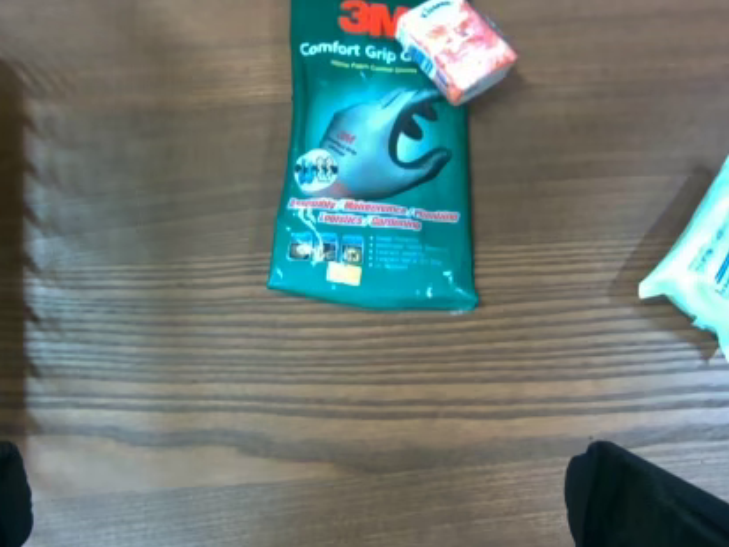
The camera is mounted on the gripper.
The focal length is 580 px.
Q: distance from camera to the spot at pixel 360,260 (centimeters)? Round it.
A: Depth: 38 cm.
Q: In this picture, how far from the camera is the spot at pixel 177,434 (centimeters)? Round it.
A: I'd estimate 36 cm.
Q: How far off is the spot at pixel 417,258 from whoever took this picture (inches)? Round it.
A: Looks like 15 in.
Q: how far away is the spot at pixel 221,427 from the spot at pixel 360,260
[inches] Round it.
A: Somewhere around 6 in.
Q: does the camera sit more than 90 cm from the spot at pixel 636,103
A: No.
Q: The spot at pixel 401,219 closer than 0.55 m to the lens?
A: Yes.
